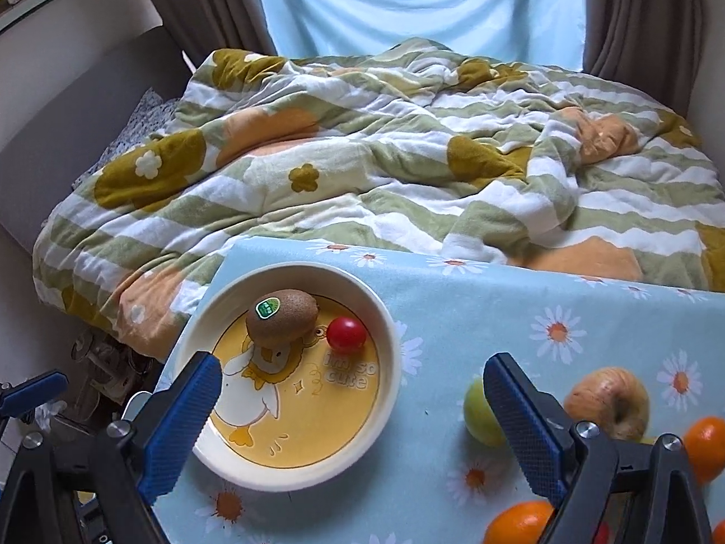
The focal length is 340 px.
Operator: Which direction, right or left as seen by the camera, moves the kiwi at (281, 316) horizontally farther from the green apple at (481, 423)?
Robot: Left.
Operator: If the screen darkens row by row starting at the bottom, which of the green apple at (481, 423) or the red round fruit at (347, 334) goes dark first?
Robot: The green apple.
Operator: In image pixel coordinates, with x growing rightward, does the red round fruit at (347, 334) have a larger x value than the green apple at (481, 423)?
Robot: No.
